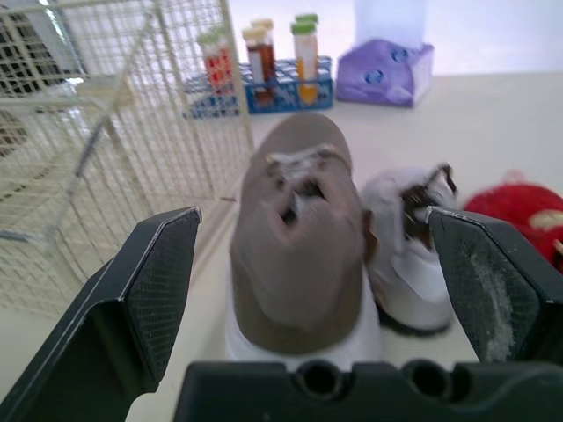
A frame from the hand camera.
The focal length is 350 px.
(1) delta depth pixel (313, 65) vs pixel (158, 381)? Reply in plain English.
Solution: My estimate is 417 millimetres.
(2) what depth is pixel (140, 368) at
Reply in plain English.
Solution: Roughly 68 millimetres from the viewpoint.
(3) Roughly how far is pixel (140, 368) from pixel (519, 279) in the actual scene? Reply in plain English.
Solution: Looks like 75 millimetres.
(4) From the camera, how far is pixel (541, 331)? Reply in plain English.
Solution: Depth: 60 millimetres.
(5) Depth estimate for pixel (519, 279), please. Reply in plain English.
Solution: The camera is 63 millimetres from pixel (519, 279).
